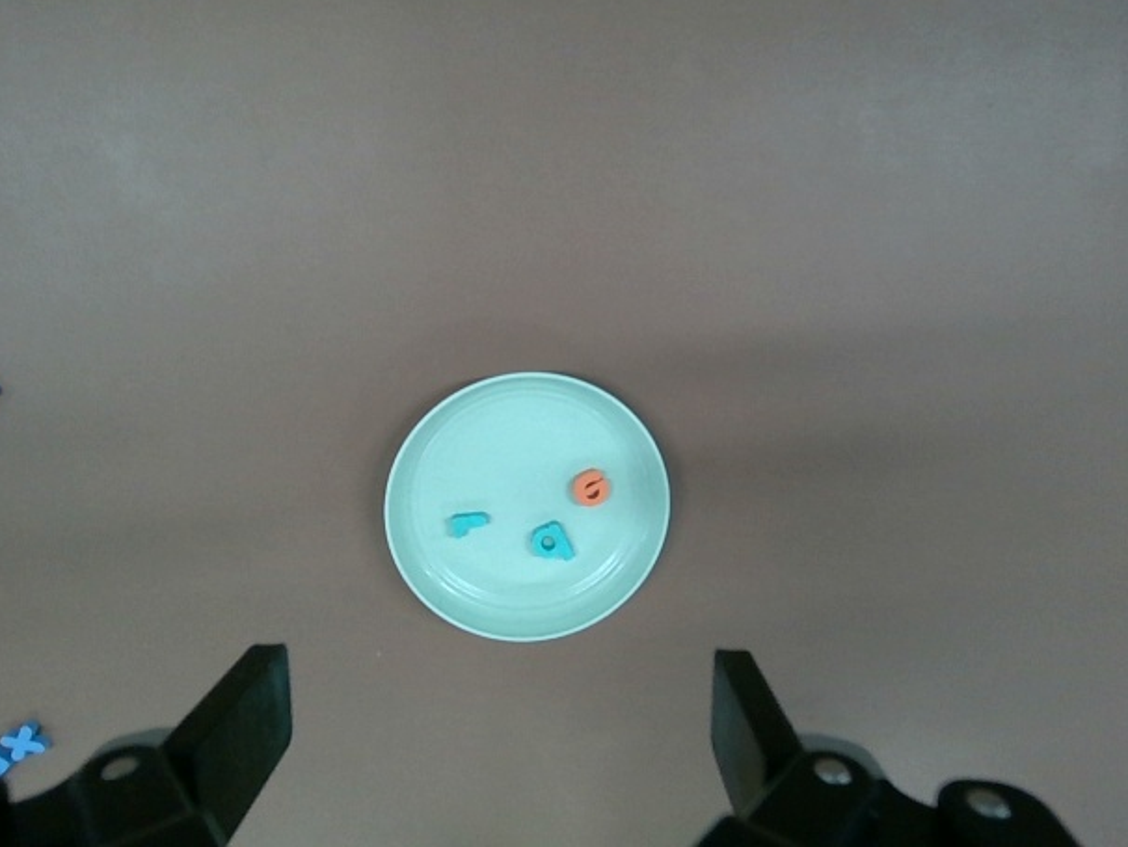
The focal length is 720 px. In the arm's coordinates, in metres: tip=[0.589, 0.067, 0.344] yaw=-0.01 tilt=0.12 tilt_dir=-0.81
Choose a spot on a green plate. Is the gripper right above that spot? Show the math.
Green plate: pixel (514, 430)
Going straight down, the gripper lands at: (494, 392)
Gap right in the picture ≈ 0.013 m
Gap up in the picture ≈ -0.029 m
Picture right, in the arm's axes = (cos(yaw), sin(yaw)) = (cos(-0.01), sin(-0.01)) = (1.000, -0.010)
Picture up, in the arm's axes = (-sin(yaw), cos(yaw)) = (0.010, 1.000)
Move = gap right × picture right + gap up × picture up = 0.013 × (1.000, -0.010) + (-0.029) × (0.010, 1.000) = (0.013, -0.029) m
New position = tip + move = (0.589, 0.067) + (0.013, -0.029) = (0.602, 0.038) m
Length of the move = √(0.013² + (-0.029)²) = 0.032 m
Lined up (within 0.02 m)? 0.032 ≥ 0.02, so no
